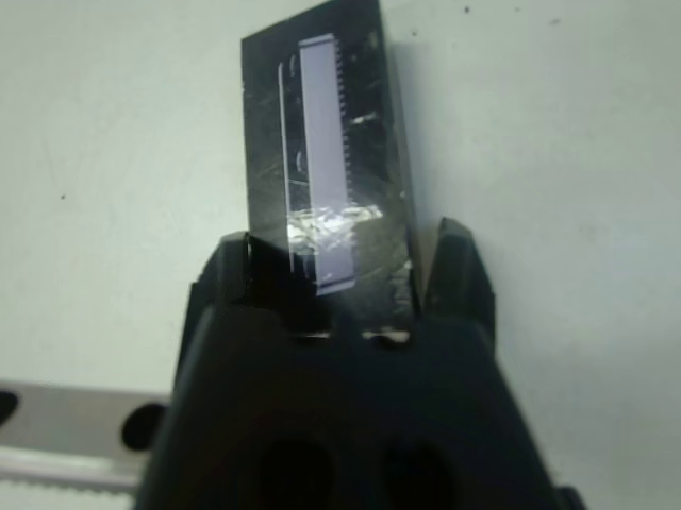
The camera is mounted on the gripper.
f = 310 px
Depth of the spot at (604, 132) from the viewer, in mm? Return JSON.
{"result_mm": 95}
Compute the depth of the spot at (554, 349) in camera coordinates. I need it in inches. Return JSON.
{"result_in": 3.7}
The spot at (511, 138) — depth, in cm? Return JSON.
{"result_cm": 10.3}
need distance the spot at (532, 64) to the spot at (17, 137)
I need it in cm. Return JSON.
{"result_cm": 26.9}
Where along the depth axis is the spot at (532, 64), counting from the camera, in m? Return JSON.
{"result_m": 0.103}
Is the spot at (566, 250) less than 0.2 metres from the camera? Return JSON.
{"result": true}
